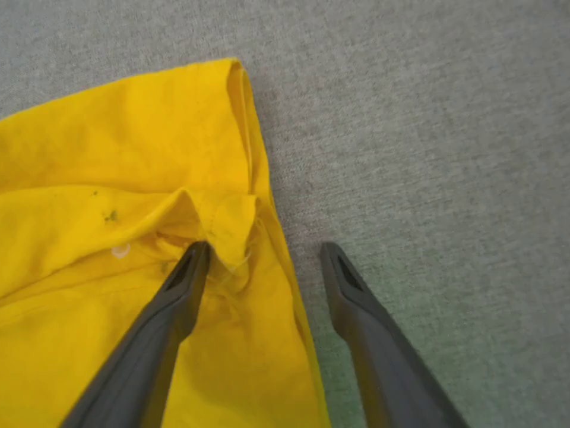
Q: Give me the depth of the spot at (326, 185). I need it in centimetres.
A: 11 centimetres
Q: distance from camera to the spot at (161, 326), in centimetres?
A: 7 centimetres
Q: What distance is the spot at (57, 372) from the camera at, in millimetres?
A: 98 millimetres
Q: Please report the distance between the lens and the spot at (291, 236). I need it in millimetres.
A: 104 millimetres
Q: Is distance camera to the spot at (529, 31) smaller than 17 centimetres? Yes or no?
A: Yes
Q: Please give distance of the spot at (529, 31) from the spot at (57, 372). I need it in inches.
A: 8 inches
